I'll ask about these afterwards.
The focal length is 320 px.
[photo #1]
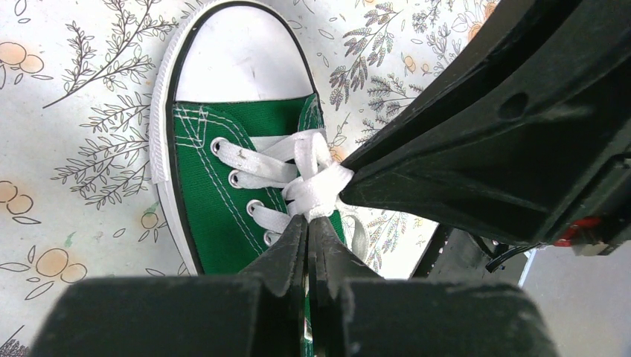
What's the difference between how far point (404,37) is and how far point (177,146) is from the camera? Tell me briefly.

It's 11.5 centimetres farther away.

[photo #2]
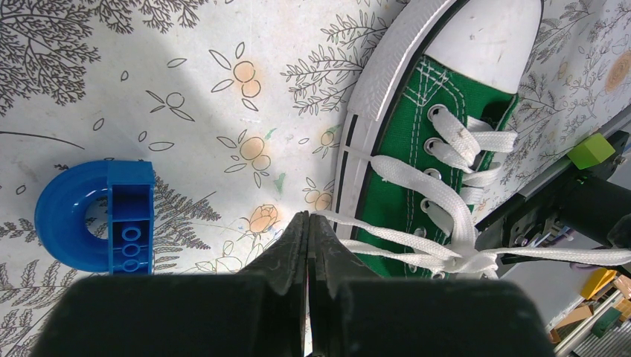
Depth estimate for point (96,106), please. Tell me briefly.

12.0 centimetres.

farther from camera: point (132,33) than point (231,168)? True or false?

False.

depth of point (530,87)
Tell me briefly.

Maybe 25.3 centimetres.

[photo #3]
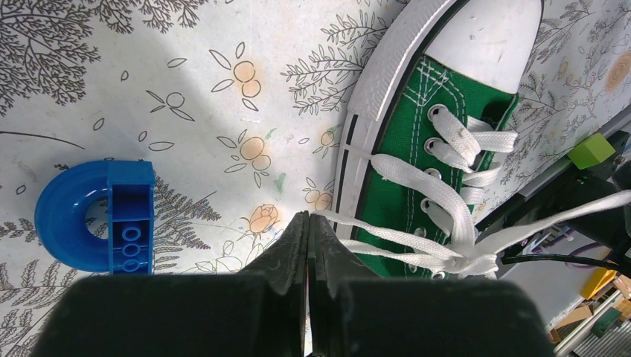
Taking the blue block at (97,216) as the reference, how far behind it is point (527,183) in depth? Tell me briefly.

Roughly 19.2 centimetres.

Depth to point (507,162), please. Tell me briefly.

The camera is 28.7 centimetres from point (507,162).

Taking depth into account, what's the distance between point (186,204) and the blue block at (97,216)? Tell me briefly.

Estimated: 3.7 centimetres.

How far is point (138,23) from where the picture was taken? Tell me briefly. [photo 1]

Maybe 16.6 centimetres.

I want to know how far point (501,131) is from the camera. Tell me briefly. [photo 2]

Maybe 16.9 centimetres.

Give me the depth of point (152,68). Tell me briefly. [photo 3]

Looks like 12.3 centimetres.

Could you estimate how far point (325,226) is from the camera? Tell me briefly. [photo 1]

I'd estimate 12.2 centimetres.

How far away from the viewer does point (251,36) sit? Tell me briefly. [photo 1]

Its depth is about 15.3 centimetres.

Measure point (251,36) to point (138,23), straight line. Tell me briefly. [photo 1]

Best guess: 6.5 centimetres.

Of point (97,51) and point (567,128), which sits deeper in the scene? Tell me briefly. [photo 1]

My answer is point (97,51).

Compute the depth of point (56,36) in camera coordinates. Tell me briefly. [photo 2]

Its depth is about 10.6 centimetres.

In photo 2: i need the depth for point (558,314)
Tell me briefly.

Roughly 68.5 centimetres.

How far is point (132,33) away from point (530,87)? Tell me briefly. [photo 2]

My estimate is 27.5 centimetres.

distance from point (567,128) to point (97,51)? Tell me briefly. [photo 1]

Around 19.8 centimetres.

